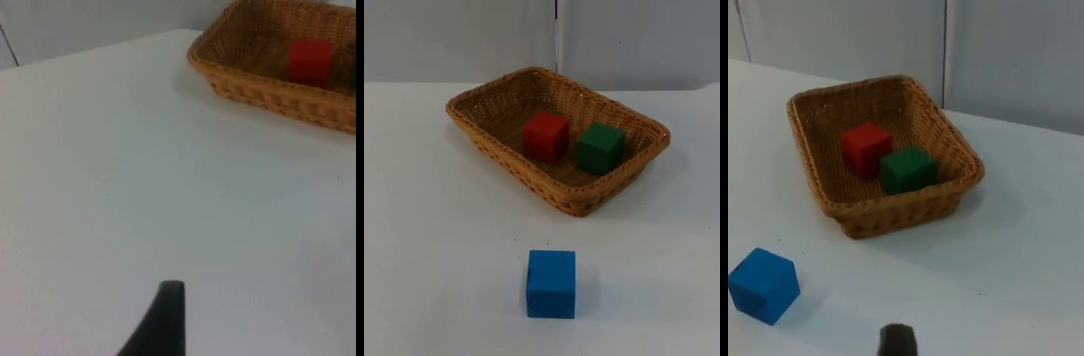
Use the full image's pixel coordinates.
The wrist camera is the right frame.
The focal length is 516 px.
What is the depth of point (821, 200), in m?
0.557
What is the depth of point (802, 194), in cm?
67.6
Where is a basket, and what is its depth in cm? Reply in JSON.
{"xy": [884, 212], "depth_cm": 56.2}
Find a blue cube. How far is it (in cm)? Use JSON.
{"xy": [762, 283], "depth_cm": 49.6}
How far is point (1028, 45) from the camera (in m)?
0.710
